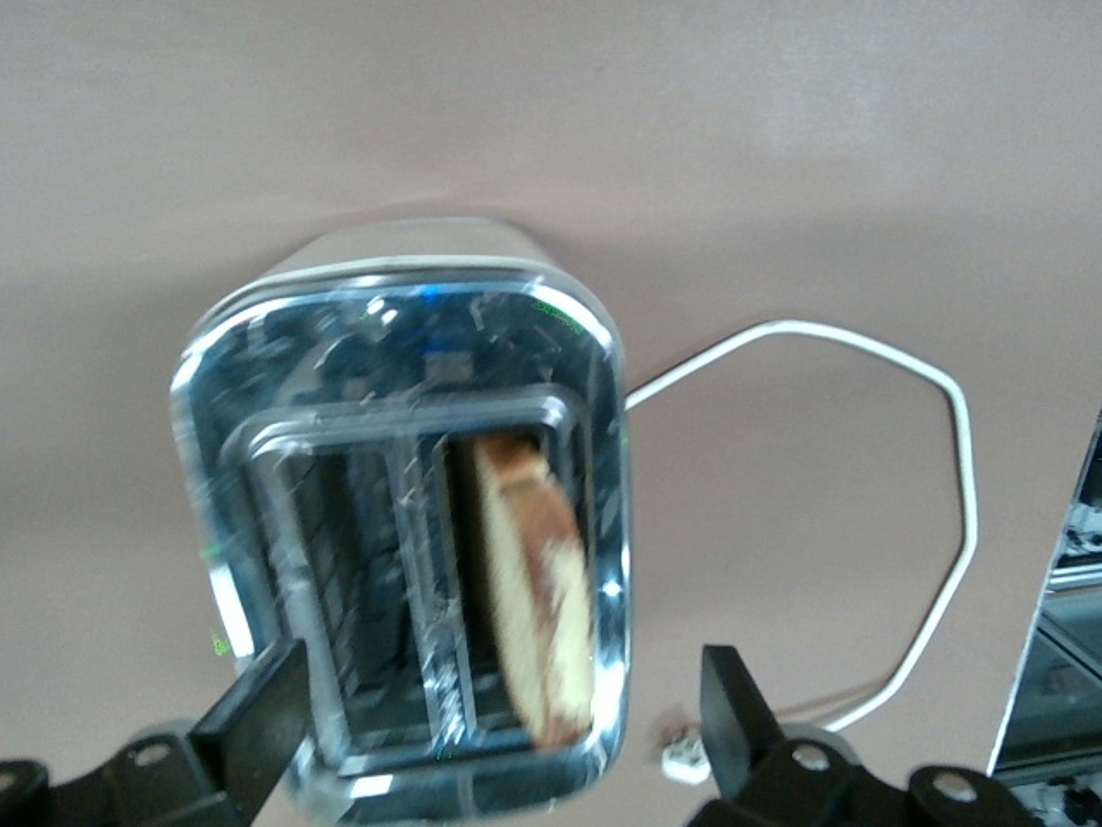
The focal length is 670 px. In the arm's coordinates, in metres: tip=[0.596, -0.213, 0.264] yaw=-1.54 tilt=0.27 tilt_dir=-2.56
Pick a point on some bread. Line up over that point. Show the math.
Bread: pixel (536, 612)
Spot straight below the gripper: (493, 529)
Offset right in the image ≈ 0.011 m
Offset up in the image ≈ -0.016 m
Image right, in the arm's axes = (cos(yaw), sin(yaw)) = (cos(-1.54), sin(-1.54)) = (0.031, -1.000)
Image up, in the arm's axes = (-sin(yaw), cos(yaw)) = (1.000, 0.031)
Move = offset right · image right + offset up · image up = 0.011 · (0.031, -1.000) + (-0.016) · (1.000, 0.031) = (-0.016, -0.011) m
Target = tip + move = (0.596, -0.213) + (-0.016, -0.011) = (0.580, -0.224) m
Length of the move = √((-0.016)² + (-0.011)²) = 0.019 m
Lined up to begin with (within 0.02 m)? 0.019 < 0.02, so yes
